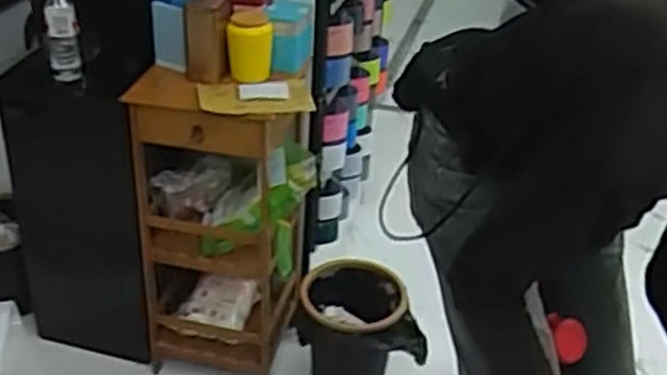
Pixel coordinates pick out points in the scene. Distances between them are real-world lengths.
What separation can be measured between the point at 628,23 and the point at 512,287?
369 millimetres

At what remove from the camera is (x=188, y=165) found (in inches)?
75.26

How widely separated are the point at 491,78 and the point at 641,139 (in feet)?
1.123

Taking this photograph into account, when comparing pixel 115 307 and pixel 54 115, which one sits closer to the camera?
pixel 54 115

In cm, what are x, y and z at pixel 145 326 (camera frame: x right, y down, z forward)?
(-47.6, 35.0, 205.1)

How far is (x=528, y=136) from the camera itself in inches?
45.11

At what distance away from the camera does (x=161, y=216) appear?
1885 mm

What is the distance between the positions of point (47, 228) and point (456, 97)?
1.289 meters

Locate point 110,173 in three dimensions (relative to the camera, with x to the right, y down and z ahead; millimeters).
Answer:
(-536, -35, 1928)

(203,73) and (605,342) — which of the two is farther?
(203,73)

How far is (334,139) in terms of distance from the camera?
6.810 feet

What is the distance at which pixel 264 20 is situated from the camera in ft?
5.714

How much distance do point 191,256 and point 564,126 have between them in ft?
3.375

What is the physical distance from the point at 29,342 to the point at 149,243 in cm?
46.0

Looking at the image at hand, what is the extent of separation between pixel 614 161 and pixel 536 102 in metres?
0.204

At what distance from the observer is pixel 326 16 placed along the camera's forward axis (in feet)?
6.158

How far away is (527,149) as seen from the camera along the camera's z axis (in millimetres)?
1139

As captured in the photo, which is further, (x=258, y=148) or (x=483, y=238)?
(x=258, y=148)

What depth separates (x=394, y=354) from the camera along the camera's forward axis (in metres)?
1.964

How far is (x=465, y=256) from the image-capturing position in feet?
3.641

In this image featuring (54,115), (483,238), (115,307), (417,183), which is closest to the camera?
(483,238)

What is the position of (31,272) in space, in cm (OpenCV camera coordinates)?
(-79.6, 22.5, 210.8)

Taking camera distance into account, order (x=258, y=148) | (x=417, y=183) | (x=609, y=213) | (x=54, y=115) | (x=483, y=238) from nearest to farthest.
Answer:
(x=609, y=213) → (x=483, y=238) → (x=417, y=183) → (x=258, y=148) → (x=54, y=115)
